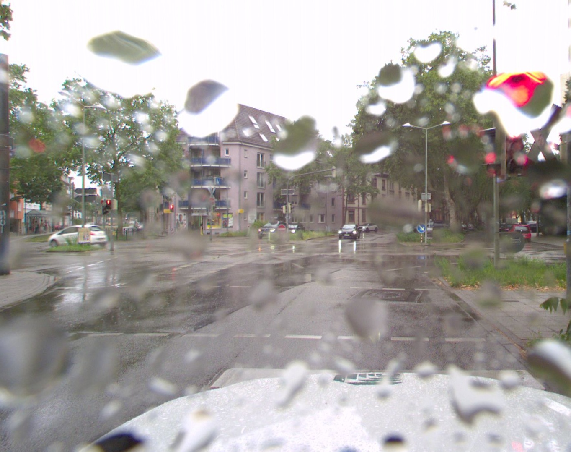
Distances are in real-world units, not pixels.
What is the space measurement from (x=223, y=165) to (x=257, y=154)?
526 centimetres

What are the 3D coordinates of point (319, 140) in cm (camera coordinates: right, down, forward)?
(517, -1211, 5844)

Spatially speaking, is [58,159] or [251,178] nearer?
[58,159]

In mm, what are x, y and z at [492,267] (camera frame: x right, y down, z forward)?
(5816, 1147, 10563)

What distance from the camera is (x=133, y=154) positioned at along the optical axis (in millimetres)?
37588

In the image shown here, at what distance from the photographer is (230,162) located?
55.6m

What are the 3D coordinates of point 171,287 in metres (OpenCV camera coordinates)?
(-2.45, 1.36, 9.90)

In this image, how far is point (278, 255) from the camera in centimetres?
3080

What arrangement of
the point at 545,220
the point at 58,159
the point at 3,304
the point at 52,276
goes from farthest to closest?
the point at 545,220, the point at 58,159, the point at 52,276, the point at 3,304

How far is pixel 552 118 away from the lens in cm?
624

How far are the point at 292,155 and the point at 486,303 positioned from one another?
188 feet

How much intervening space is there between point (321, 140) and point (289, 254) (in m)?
31.6

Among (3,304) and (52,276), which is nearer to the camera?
(3,304)

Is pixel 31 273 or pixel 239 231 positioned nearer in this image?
pixel 31 273

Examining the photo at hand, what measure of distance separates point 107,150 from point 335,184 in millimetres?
35988

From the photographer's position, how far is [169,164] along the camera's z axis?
1569 inches

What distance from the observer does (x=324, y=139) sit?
55948 millimetres

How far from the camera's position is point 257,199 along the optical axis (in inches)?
2277

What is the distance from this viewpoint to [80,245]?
26.2 m

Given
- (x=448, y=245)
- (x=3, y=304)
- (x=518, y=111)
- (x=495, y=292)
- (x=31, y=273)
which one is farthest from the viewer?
(x=448, y=245)

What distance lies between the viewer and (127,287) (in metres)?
10.6

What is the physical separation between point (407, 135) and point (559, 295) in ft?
104

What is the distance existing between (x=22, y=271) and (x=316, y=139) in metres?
44.8
